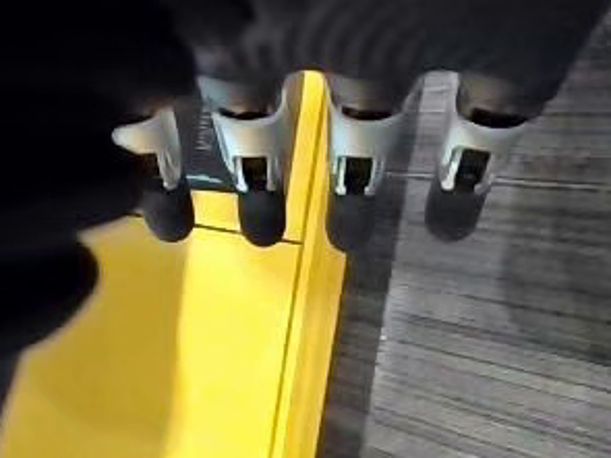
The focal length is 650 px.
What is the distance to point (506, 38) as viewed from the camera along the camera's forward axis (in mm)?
90

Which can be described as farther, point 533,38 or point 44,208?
point 533,38

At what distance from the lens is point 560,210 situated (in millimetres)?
607

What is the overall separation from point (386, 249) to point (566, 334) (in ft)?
0.651

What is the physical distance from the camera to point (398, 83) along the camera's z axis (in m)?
0.104

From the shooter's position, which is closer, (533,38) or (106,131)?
(106,131)

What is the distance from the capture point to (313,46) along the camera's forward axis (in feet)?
0.284

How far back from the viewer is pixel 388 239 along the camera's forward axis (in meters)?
0.709

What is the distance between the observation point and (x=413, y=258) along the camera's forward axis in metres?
0.693

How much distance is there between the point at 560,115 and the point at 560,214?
0.087m

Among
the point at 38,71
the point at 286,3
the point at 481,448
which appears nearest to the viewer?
the point at 38,71

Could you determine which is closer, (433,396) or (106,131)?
(106,131)

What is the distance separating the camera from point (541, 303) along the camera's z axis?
61.9 centimetres

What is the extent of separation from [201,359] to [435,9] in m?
0.506

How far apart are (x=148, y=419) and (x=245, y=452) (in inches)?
4.64

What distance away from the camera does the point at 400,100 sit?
0.402 feet

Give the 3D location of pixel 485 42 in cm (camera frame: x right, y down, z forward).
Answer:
(2.3, -2.4, 9.0)

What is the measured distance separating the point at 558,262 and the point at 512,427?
6.61 inches

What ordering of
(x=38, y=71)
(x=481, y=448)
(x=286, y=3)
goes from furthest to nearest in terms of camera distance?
(x=481, y=448), (x=286, y=3), (x=38, y=71)

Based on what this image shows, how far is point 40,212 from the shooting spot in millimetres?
61

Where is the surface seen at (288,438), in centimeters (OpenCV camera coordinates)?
(-1.3, 17.5, 52.6)

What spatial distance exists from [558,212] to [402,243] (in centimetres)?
15.6

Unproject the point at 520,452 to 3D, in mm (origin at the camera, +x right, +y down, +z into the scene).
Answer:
(211, 220, 631)
